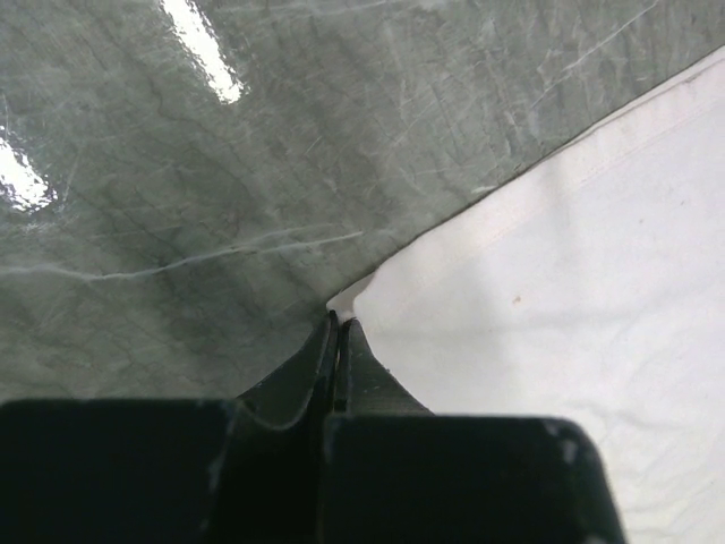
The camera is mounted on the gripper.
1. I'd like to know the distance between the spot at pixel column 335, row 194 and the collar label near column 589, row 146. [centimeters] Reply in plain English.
I don't see the collar label anywhere in the frame.
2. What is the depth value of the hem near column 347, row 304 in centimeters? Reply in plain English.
Close to 16.4 cm.
